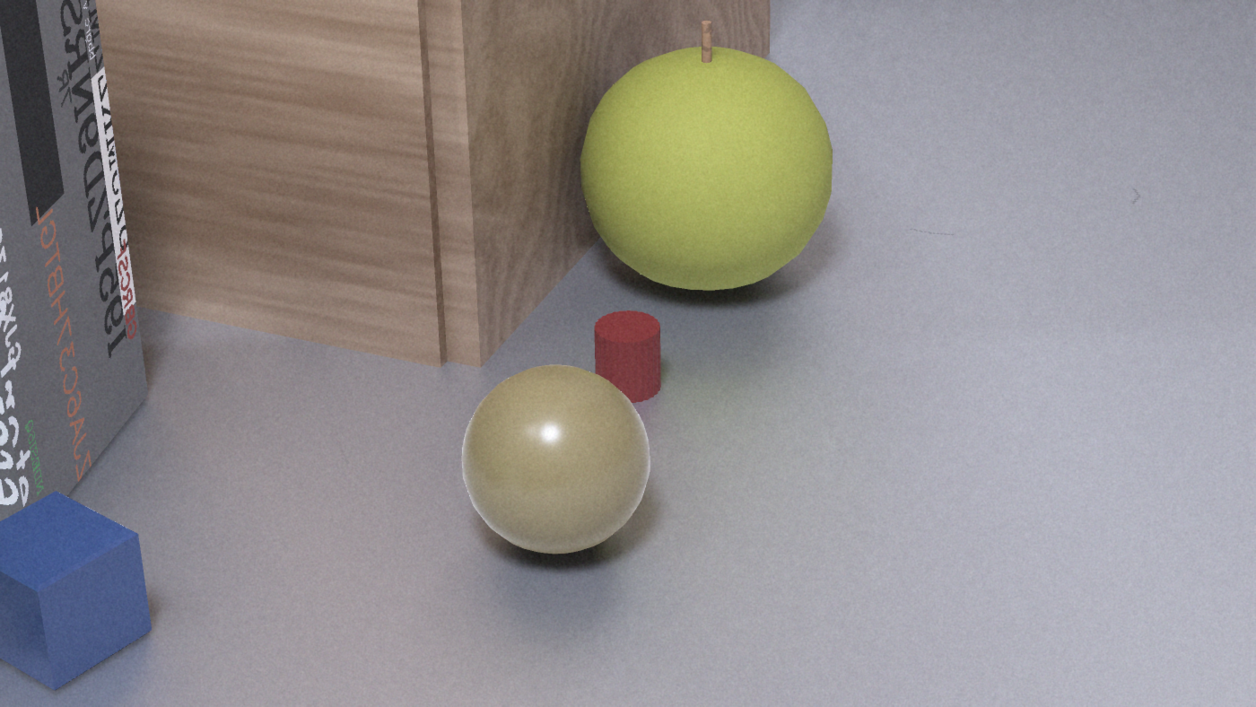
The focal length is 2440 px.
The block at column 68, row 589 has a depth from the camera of 18.7 in.
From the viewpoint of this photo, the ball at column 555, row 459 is 19.5 in away.
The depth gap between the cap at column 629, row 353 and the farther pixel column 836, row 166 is 4.5 in.
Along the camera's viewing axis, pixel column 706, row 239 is 23.2 in out.
